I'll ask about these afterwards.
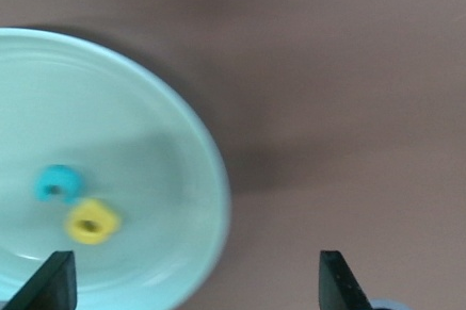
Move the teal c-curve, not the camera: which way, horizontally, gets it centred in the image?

right

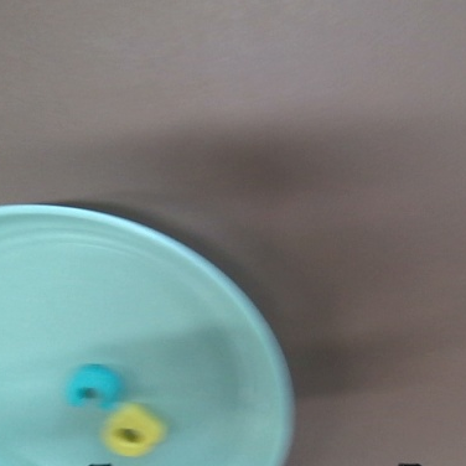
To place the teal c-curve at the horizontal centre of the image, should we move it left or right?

right

